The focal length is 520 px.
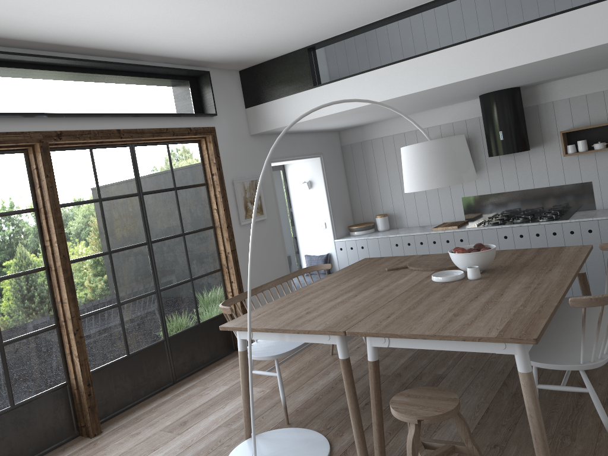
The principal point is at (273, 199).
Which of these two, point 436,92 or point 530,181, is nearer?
point 436,92

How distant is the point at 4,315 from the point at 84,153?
135 cm

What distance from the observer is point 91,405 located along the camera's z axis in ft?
12.5

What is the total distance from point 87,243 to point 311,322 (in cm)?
202

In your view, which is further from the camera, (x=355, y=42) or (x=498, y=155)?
(x=498, y=155)

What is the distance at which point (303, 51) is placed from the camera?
16.7 ft

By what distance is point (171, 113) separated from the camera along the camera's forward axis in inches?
195

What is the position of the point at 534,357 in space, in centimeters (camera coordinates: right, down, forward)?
(137, 82, 275)

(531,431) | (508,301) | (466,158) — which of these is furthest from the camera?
(466,158)

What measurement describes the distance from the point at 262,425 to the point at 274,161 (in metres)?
3.08

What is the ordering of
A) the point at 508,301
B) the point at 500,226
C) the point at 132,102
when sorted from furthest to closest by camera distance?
1. the point at 500,226
2. the point at 132,102
3. the point at 508,301

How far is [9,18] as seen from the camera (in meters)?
3.16

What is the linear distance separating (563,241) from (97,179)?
440 cm

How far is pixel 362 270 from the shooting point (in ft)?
14.4

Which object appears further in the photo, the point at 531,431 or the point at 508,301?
the point at 508,301

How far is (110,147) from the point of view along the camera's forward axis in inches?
173

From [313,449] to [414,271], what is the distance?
5.05ft

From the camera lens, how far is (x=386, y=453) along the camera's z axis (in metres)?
2.92

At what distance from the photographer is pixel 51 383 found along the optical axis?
12.4 feet

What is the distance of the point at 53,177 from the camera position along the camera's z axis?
3.80m

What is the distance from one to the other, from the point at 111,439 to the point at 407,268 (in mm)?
2529

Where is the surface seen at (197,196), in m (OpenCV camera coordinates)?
(-0.74, -0.03, 5.11)

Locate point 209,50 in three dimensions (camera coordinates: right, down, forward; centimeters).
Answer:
(-57, -132, 461)
